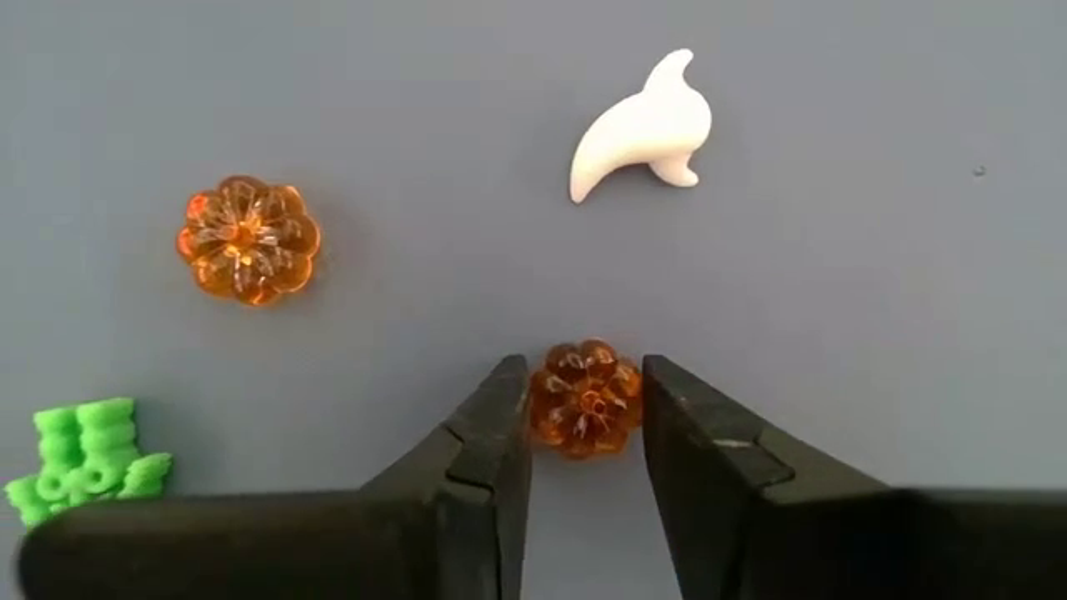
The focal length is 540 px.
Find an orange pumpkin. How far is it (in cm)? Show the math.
Pixel: (582, 397)
Edges: (586, 340), (586, 459)
Size in the image = 459 - 340 = 119 px
Real size ≈ 2.2 cm
Distance = focal length × real size / size in the image = 540 × 2.2 / 119 = 10.0 cm
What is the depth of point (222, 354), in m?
0.101
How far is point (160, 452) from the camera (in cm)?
9.9
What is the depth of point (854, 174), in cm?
12.1
